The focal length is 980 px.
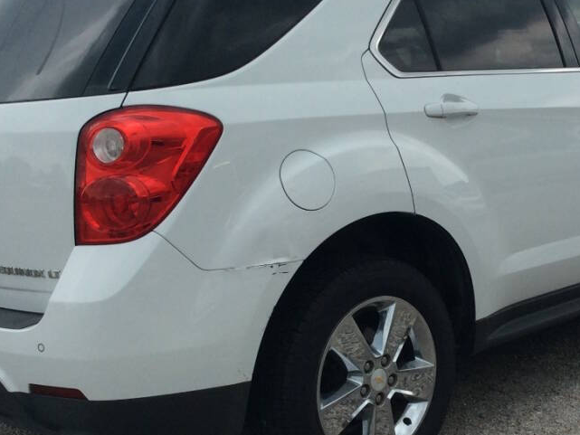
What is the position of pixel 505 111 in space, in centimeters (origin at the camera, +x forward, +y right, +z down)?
(339, 75, -37)

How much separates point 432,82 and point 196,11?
0.85m

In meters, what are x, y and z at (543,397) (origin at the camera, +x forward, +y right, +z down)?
(3.86, 1.02, 0.73)

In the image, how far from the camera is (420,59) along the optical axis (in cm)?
327

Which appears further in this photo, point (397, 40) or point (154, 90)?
point (397, 40)

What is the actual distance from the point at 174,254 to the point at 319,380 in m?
0.62

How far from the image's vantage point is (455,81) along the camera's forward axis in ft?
10.9

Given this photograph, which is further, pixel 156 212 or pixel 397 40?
pixel 397 40

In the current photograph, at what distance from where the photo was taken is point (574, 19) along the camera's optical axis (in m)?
3.85

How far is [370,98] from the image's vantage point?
3.05m

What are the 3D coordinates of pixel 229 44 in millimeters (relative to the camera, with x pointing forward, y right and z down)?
(2844, -170, -493)

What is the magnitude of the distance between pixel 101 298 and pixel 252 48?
0.86 m

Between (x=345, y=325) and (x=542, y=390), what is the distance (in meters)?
1.40

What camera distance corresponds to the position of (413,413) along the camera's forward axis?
3.17 m

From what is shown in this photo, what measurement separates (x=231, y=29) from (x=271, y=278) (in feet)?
2.41

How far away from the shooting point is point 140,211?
2591 millimetres

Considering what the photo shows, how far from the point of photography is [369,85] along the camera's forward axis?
307 cm

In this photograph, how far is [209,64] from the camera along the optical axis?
9.14ft

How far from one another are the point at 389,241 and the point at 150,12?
3.50 feet

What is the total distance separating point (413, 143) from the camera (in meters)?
3.10

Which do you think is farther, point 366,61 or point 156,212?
point 366,61
